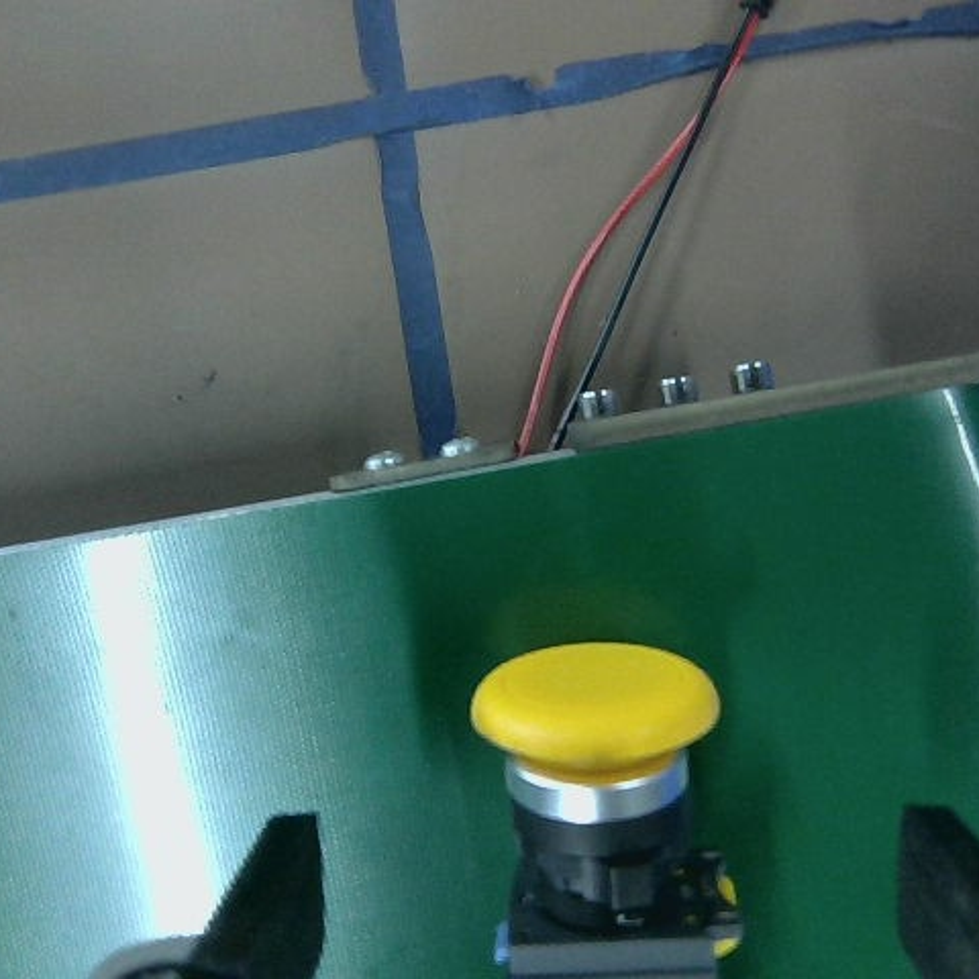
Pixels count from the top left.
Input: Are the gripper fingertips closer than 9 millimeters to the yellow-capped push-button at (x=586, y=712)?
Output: no
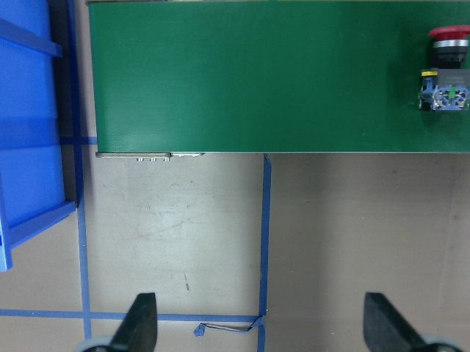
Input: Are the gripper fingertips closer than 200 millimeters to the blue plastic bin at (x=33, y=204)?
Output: no
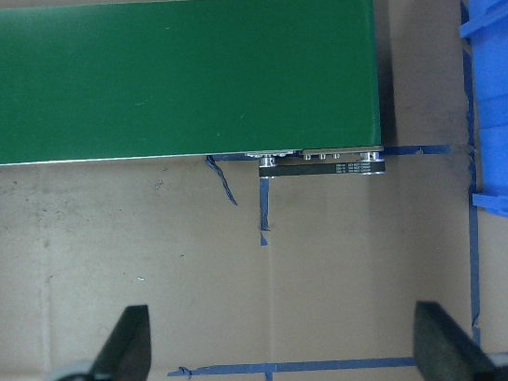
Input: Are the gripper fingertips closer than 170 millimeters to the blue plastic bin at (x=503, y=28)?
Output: no
